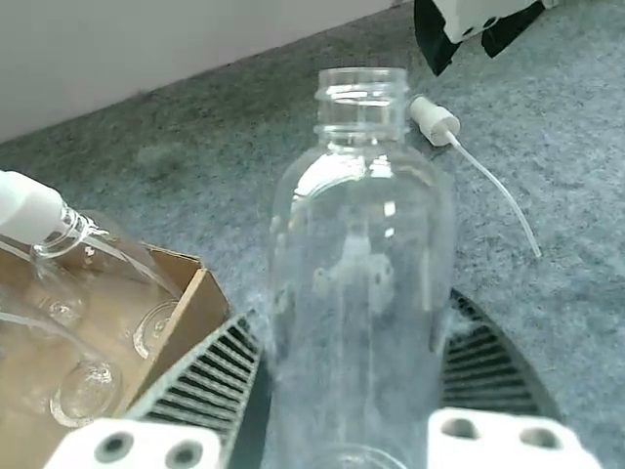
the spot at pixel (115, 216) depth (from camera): 33 cm
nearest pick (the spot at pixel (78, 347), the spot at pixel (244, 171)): the spot at pixel (78, 347)
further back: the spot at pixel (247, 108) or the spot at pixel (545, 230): the spot at pixel (247, 108)
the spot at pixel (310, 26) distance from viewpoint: 43 cm
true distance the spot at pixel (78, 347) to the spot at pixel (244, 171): 16 cm
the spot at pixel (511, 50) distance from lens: 36 cm
